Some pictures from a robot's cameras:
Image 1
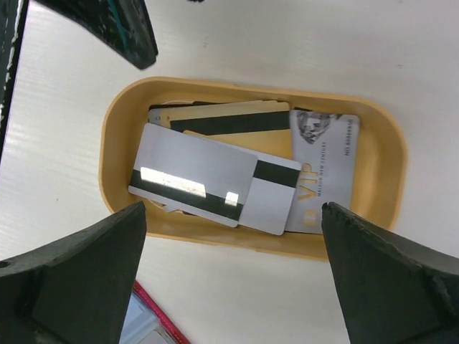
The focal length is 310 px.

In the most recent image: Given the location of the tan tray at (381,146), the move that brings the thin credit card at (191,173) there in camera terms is 13.0 cm to the right, 1.8 cm up and 1.7 cm back.
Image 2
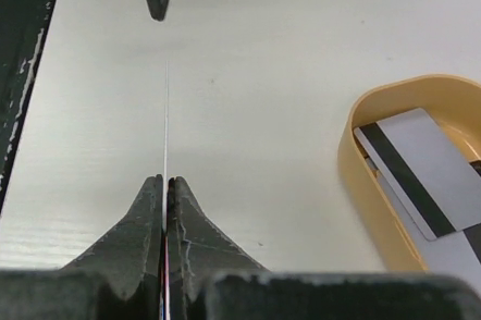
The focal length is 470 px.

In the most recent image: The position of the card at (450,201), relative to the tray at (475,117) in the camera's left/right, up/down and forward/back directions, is 3.2 cm to the left, 5.2 cm down and 2.4 cm back.
